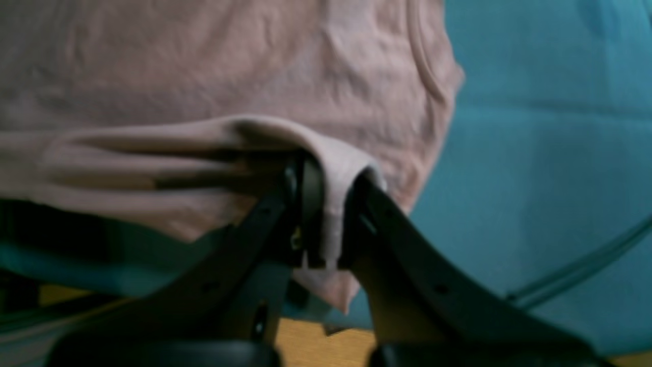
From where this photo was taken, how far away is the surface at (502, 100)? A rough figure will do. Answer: About 0.21 m.
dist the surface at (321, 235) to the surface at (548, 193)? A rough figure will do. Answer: About 0.19 m.
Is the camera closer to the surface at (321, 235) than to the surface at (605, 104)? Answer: Yes.
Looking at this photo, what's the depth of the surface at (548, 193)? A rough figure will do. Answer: About 0.20 m.
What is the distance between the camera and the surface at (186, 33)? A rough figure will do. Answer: About 0.22 m.
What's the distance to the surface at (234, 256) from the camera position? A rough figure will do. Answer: About 0.07 m.
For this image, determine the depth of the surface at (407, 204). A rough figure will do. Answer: About 0.19 m.
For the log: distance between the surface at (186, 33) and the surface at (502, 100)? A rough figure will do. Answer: About 0.25 m.
